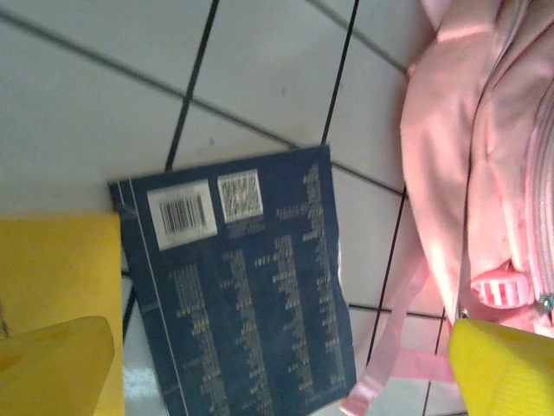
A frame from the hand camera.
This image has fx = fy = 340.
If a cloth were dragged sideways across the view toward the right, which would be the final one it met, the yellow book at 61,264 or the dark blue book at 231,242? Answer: The dark blue book
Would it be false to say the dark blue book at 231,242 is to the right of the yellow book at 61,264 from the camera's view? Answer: No
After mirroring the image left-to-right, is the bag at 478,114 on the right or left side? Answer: Left
